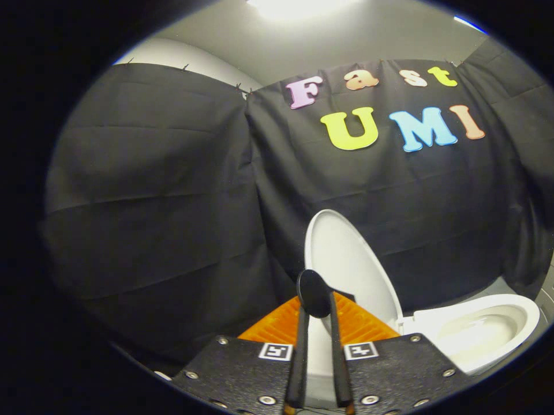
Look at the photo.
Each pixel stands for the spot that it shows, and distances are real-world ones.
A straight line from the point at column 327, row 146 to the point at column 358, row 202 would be 41 centimetres long.
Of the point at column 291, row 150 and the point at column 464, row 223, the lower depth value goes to the point at column 464, row 223.
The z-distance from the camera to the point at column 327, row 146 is 100 centimetres.
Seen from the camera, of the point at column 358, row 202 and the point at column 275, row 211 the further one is the point at column 275, row 211.
